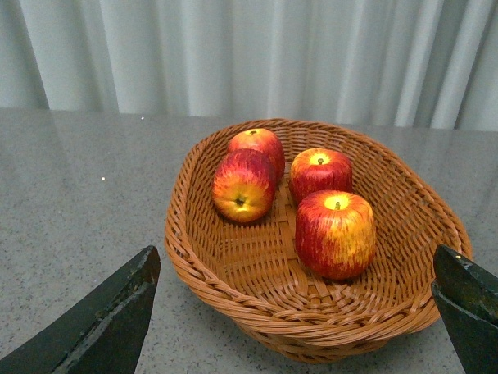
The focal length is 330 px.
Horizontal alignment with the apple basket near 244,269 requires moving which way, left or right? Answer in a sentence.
In the photo, the apple basket near 244,269 is found to the left of the gripper.
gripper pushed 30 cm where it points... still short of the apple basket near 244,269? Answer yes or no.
no
